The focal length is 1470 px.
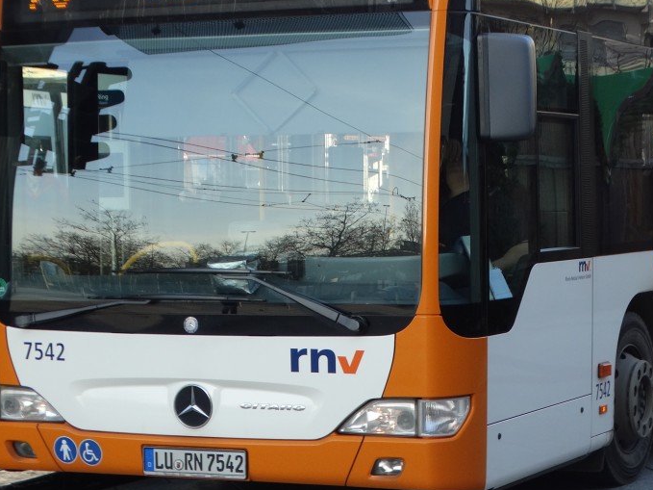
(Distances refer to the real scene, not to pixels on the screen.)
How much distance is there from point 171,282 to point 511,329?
5.06 ft

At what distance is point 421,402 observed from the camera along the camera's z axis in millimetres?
6300

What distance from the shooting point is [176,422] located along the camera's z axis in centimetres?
667

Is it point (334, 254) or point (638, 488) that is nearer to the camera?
point (334, 254)

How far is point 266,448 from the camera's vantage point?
6498 mm

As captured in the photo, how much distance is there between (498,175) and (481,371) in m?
0.88

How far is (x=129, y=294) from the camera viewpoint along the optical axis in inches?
264

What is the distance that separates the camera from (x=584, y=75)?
756 centimetres

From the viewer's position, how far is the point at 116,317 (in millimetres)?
6733

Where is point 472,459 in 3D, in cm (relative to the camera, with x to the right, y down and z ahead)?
(63, 93, 639)

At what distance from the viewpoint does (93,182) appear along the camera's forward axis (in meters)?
6.76

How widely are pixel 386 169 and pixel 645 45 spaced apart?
2713 millimetres

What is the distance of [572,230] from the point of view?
7.34 meters

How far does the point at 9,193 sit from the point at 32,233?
0.24 meters

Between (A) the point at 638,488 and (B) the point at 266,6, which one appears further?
(A) the point at 638,488

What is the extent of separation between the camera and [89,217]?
22.2ft

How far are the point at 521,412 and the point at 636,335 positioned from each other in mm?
1676

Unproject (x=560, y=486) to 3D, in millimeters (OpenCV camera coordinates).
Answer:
(1316, 1359, 8307)

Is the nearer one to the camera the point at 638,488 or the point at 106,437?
the point at 106,437

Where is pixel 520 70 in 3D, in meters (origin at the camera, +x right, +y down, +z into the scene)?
(0.83, -0.74, 6.24)

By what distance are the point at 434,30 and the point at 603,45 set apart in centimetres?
181
